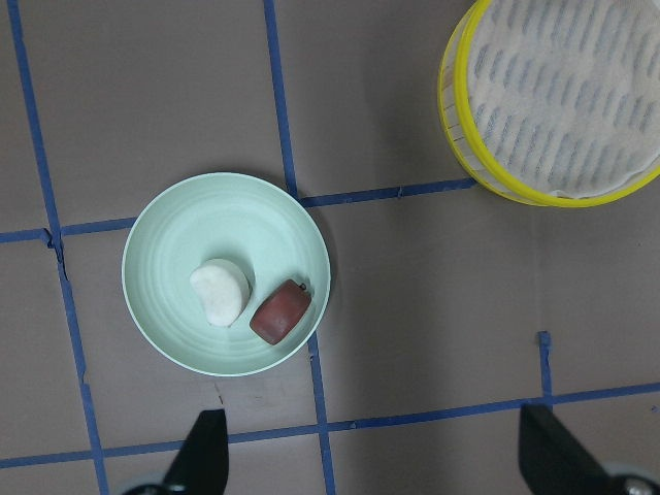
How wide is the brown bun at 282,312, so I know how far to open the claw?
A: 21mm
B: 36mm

B

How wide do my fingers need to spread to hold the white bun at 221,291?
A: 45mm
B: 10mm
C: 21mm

A

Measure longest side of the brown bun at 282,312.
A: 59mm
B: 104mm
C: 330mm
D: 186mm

A

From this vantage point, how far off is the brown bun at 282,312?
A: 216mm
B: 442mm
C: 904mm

B

